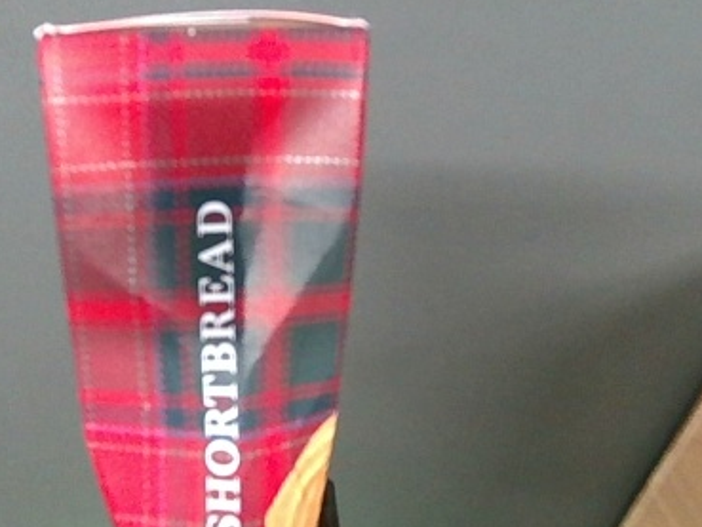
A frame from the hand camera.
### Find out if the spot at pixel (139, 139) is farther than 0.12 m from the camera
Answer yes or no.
no

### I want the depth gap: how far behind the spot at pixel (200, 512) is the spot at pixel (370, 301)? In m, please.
0.439 m

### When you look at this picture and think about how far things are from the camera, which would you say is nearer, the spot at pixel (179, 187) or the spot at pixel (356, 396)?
the spot at pixel (179, 187)

